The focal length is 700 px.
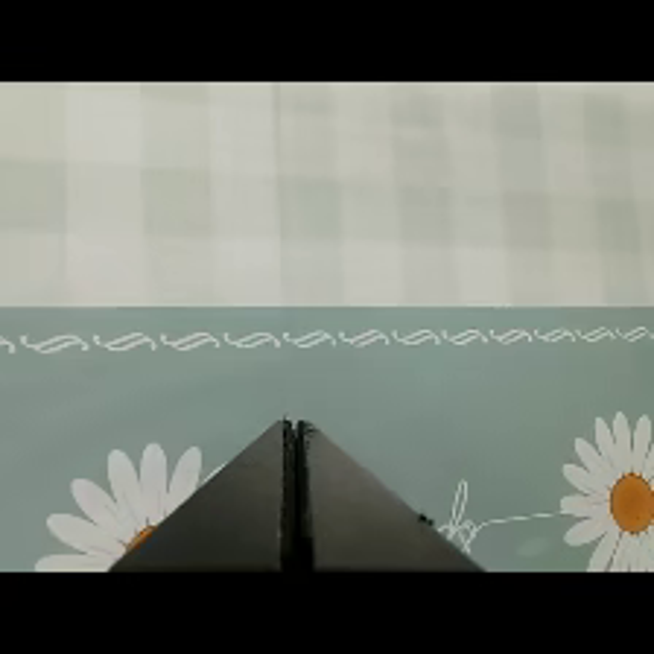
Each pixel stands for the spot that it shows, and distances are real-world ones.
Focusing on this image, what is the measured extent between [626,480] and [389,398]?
7.19 inches

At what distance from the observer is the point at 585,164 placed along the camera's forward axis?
1.604ft

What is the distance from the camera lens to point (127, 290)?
370 mm

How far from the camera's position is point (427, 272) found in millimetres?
435

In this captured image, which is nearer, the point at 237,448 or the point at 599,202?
the point at 237,448

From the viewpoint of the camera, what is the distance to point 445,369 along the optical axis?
0.431 m

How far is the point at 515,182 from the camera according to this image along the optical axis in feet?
1.531

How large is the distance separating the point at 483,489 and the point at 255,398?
155 mm

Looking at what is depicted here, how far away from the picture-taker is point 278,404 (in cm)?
39.2

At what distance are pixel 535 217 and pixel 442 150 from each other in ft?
0.261

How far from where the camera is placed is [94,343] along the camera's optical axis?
1.186 feet

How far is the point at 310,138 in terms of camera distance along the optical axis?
41.8 centimetres

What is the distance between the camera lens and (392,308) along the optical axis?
1.391 ft

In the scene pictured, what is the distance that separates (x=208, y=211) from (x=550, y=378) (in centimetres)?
24.4

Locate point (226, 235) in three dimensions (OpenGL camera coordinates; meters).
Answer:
(-0.044, 0.058, -0.393)

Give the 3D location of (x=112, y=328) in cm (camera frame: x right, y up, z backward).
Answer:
(-10.0, 0.5, -36.5)

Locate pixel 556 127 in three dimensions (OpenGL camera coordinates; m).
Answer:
(0.174, 0.146, -0.484)

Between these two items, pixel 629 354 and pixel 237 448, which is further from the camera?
pixel 629 354

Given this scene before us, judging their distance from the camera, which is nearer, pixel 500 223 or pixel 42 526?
pixel 42 526

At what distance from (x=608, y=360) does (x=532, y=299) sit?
0.072m

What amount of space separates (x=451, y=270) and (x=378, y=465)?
131 millimetres
